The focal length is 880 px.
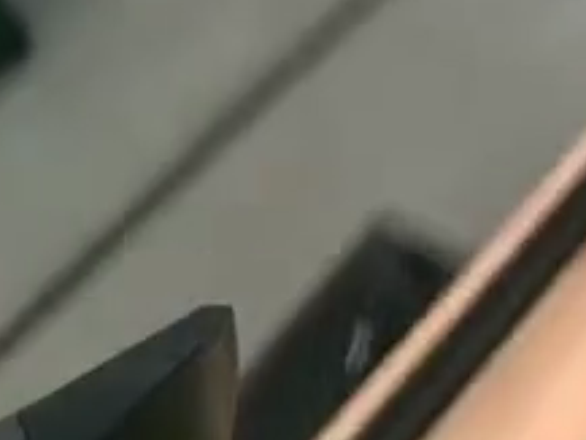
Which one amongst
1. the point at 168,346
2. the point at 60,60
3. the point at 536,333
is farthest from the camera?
the point at 60,60

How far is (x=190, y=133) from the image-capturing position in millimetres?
2163

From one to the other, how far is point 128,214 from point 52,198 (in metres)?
0.270

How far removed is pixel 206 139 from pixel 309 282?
578 millimetres

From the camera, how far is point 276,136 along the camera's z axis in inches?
79.35

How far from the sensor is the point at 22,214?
224.1 cm

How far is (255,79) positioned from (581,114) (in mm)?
854

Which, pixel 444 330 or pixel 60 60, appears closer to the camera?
pixel 444 330

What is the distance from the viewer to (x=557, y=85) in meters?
1.739

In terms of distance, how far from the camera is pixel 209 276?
182.4cm

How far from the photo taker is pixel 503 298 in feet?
1.415

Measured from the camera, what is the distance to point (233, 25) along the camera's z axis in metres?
2.387

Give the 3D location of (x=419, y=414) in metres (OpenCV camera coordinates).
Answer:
(0.062, 0.093, 0.418)

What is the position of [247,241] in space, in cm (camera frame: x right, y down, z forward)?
(-9.0, 4.3, 184.1)

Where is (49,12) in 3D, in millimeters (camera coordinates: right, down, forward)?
(-770, -670, 2883)

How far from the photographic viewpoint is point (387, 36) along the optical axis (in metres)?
2.071

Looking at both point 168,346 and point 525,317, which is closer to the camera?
point 168,346

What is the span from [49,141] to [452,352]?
6.940 ft

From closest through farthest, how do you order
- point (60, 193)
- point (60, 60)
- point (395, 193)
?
point (395, 193)
point (60, 193)
point (60, 60)

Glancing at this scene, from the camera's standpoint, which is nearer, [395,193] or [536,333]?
[536,333]

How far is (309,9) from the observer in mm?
2284

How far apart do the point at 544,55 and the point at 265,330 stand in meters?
0.817

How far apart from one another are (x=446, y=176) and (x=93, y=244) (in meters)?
0.834
